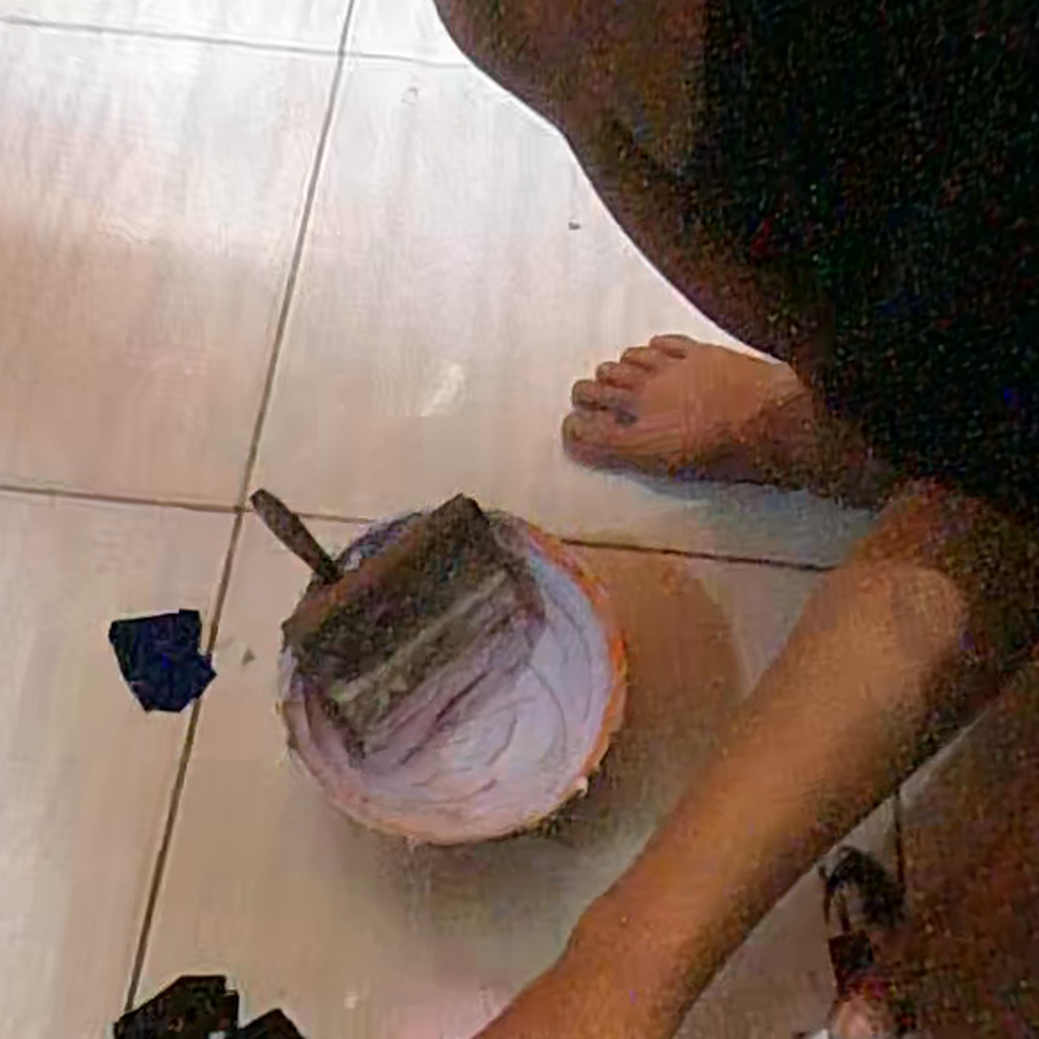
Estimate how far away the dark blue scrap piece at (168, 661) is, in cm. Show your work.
Edges: (151, 615), (177, 713)
Physical size ≈ 5.9 cm
Size in pixels = √((177 − 151)² + (713 − 615)²) = 101 px
Focal length ≈ 1060 px
Depth = focal length × physical size ÷ size in pixels = 1060 × 5.9 ÷ 101 = 61.9 cm
